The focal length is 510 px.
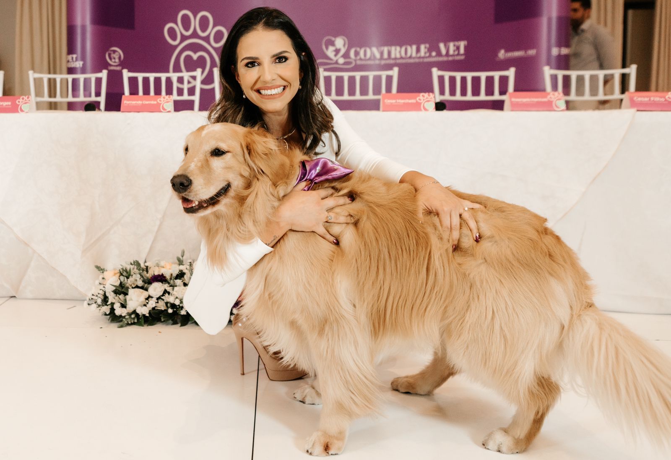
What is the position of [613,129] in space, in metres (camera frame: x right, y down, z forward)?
(1.42, -0.51, 2.60)

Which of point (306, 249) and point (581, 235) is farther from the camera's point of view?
point (581, 235)

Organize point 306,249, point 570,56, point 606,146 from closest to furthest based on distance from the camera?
1. point 306,249
2. point 606,146
3. point 570,56

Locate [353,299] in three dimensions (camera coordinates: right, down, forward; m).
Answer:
(0.05, 0.21, 1.54)

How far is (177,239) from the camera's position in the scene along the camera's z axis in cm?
284

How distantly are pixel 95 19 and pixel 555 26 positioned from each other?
237 inches

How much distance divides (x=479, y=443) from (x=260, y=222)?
3.17 feet

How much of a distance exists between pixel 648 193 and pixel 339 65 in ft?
17.9

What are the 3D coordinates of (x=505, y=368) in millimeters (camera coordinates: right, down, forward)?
(483, 394, 1450)

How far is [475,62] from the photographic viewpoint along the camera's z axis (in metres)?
7.10

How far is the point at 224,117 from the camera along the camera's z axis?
1.98m

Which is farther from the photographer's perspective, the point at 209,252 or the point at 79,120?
the point at 79,120

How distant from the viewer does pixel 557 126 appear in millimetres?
2656

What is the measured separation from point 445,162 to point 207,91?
556 centimetres

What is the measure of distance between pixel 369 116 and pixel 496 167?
729 millimetres

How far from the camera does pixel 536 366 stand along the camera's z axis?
1439mm

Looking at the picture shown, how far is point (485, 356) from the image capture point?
4.82 feet

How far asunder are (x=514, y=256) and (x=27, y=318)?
8.03 feet

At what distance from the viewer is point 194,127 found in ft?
9.00

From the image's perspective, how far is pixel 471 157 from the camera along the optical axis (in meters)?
2.71

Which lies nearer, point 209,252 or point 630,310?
point 209,252

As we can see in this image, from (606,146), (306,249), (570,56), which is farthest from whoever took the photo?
(570,56)

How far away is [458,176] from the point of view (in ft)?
8.90
